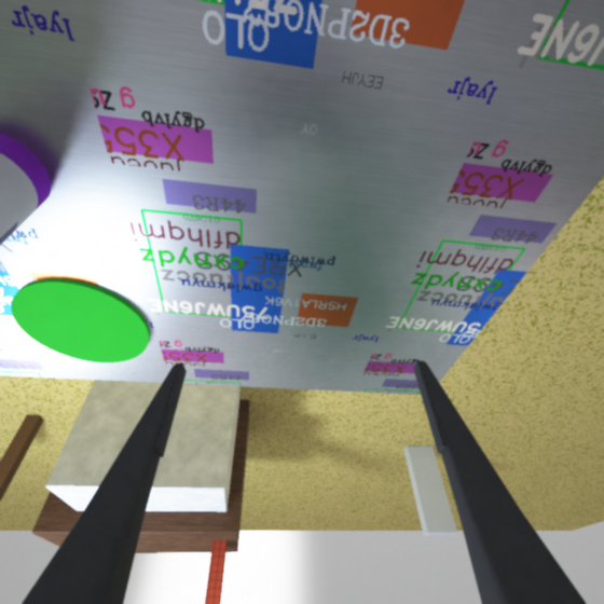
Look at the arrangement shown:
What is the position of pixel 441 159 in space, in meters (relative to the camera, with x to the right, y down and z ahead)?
(0.078, -0.080, 0.188)

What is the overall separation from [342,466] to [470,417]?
999 millimetres

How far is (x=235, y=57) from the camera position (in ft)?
0.502

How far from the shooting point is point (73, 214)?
20.7cm

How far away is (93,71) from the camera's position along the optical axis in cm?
15.5

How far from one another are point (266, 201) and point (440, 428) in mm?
153

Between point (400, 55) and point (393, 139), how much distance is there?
0.121ft

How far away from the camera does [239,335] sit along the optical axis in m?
0.296

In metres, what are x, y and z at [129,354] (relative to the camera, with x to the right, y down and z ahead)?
(-0.155, 0.047, 0.304)

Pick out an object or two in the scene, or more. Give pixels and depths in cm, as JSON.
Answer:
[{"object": "coaster", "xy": [80, 320], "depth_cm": 27.1}]

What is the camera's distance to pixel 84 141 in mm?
177

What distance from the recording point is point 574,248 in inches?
42.16

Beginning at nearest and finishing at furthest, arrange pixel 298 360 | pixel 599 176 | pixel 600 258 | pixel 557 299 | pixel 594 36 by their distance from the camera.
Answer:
pixel 594 36
pixel 599 176
pixel 298 360
pixel 600 258
pixel 557 299

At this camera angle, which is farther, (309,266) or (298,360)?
(298,360)

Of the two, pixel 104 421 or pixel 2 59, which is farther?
pixel 104 421

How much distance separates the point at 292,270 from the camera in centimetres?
24.4

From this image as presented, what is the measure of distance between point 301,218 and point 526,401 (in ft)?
6.808

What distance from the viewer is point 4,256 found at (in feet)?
0.750
